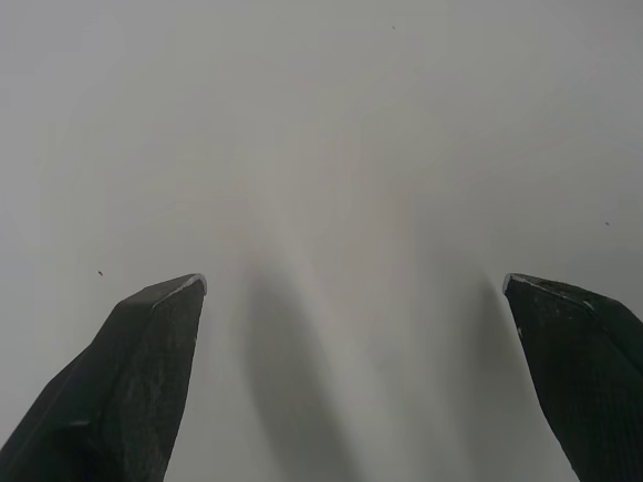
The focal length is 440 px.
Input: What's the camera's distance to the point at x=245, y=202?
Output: Around 13.7cm.
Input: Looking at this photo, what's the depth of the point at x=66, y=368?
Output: Around 6.3cm.
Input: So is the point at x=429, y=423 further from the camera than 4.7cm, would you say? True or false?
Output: True.
